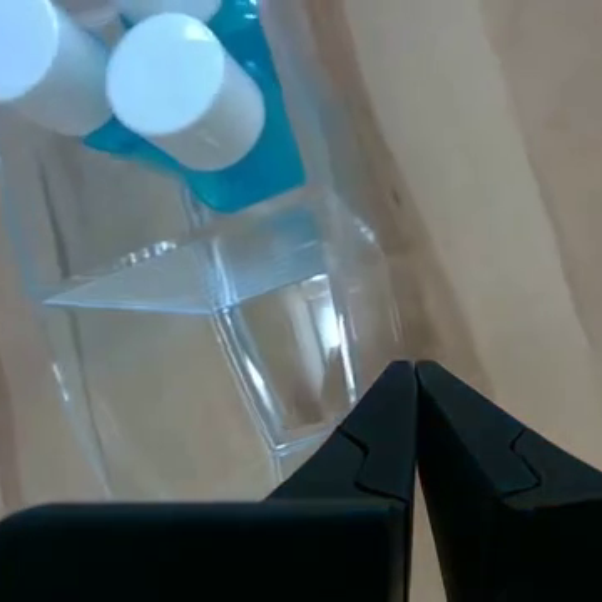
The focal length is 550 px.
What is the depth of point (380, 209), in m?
0.19
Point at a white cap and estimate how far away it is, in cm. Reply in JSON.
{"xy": [184, 94], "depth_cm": 10.3}
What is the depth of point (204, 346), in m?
0.20
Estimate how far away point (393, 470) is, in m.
0.06
